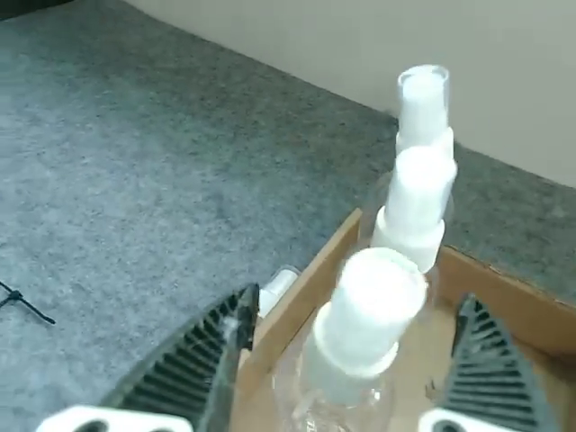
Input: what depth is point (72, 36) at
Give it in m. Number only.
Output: 0.461
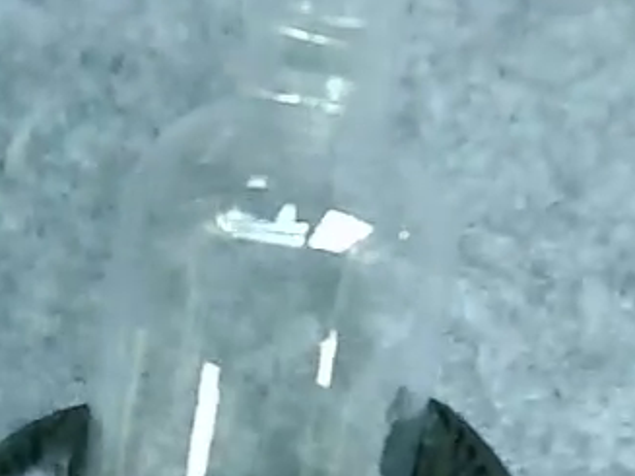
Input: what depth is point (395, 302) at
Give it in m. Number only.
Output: 0.126
